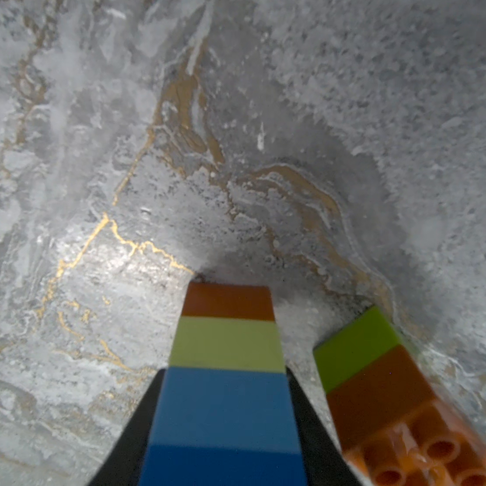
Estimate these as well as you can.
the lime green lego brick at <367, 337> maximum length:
28 millimeters
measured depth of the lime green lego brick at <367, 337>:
96 millimeters
